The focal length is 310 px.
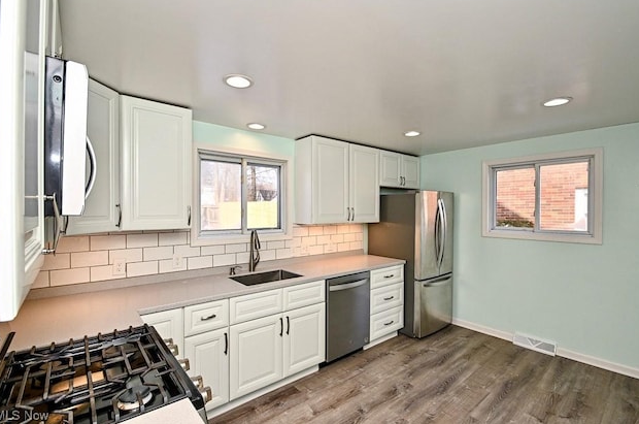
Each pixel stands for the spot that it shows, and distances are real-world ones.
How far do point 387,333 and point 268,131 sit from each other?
2472mm

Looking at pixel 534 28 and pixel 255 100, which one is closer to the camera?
pixel 534 28

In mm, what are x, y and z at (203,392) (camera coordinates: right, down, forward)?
(-398, 620, 1089)

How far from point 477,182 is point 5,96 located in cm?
400

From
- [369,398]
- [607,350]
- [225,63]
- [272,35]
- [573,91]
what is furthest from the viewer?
[607,350]

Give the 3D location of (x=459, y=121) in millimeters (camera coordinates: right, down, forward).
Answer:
(1187, -771, 2660)

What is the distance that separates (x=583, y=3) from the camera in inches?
44.8

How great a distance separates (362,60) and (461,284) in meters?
3.23

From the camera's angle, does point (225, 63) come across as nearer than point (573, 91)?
Yes

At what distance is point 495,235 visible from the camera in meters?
3.58

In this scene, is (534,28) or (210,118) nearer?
(534,28)

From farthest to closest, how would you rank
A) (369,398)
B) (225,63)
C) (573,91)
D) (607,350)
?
1. (607,350)
2. (369,398)
3. (573,91)
4. (225,63)

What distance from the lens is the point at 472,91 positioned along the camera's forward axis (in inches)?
78.4

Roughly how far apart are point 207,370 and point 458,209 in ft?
10.6

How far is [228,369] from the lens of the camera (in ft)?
7.41

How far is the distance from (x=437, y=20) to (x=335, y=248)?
2790mm

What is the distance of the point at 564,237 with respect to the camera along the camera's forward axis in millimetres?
3098

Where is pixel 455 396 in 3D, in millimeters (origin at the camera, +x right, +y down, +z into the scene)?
(1066, 1450, 2477)

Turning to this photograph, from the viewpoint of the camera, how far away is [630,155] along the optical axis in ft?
8.94

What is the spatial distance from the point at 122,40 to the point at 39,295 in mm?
1694

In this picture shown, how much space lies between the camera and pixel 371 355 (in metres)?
3.16

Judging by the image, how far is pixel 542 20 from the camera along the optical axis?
1240 mm

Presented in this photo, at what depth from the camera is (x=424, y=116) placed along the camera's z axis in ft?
8.23
